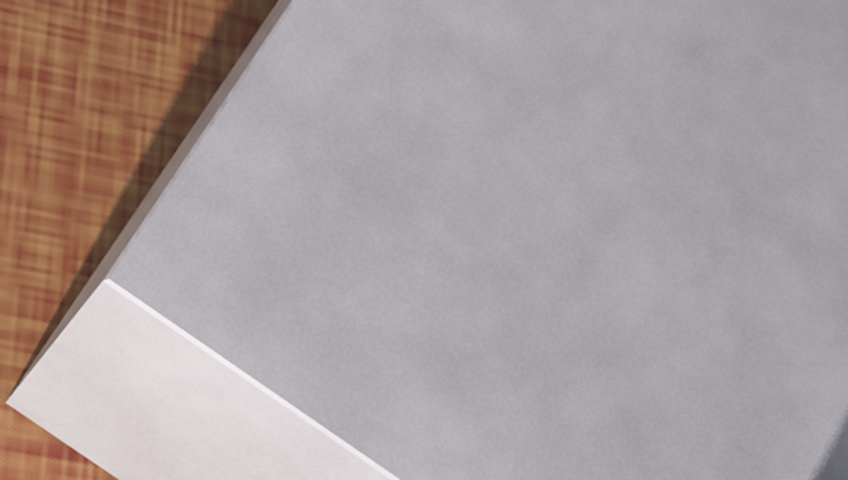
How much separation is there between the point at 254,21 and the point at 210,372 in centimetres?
15.6

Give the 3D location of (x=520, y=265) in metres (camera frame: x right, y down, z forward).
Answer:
(0.022, 0.006, 0.583)

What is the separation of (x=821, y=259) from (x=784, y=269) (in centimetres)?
1.2

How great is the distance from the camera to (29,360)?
0.608 m

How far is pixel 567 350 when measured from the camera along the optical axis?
0.579 m

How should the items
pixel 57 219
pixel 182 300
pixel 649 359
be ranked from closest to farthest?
1. pixel 182 300
2. pixel 649 359
3. pixel 57 219

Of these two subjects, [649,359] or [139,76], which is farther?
[139,76]

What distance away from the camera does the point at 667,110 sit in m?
0.620

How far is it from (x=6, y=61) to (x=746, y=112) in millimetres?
188

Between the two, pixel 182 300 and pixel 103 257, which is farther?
pixel 103 257

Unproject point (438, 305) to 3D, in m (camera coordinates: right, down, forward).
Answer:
(0.003, 0.015, 0.569)

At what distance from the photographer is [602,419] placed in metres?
0.575

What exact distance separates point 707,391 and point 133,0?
188 mm

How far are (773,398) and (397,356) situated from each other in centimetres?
9.8

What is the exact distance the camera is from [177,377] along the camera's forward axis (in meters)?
0.554

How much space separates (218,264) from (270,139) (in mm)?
35

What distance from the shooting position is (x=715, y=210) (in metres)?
0.614

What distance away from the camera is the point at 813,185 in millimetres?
630

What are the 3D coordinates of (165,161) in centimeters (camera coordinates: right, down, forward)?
(-6.7, -2.0, 64.6)

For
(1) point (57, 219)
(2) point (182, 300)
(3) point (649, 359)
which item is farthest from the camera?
(1) point (57, 219)

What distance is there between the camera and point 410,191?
57.9 centimetres

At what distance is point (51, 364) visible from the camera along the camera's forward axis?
22.66 inches

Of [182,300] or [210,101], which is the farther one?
[210,101]
